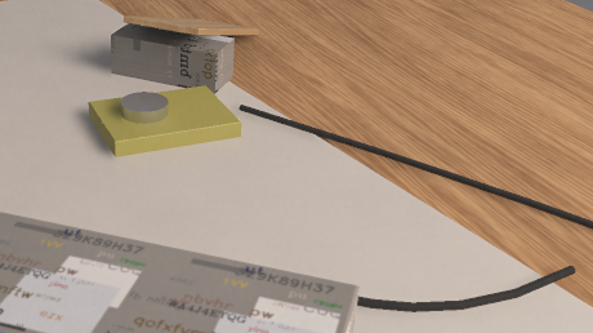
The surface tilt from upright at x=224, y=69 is 0°.
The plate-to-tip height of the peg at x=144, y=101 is 8 mm.
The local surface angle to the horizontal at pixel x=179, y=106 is 0°.
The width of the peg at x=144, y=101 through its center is 31 mm.
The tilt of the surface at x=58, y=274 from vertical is 90°.
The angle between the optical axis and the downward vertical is 61°.
